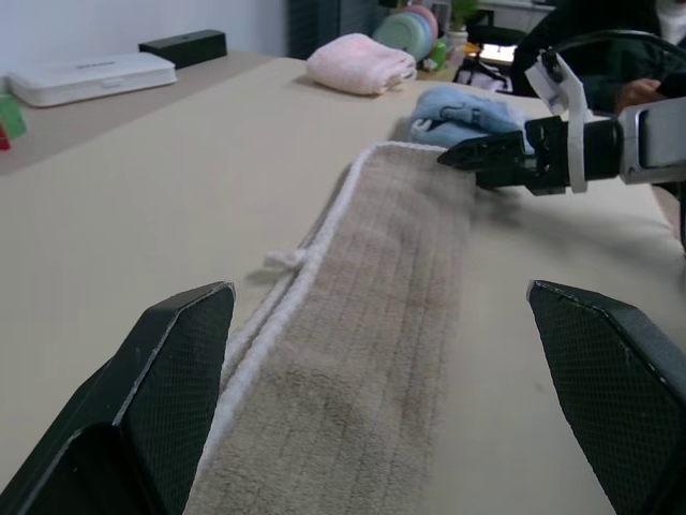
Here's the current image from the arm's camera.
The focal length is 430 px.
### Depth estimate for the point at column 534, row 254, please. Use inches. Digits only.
12.9

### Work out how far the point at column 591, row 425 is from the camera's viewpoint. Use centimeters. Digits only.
7.6

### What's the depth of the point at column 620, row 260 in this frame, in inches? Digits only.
13.0

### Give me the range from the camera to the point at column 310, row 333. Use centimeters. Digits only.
23.8

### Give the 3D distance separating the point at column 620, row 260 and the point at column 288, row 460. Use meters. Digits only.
0.297

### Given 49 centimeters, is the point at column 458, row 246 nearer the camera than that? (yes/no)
yes

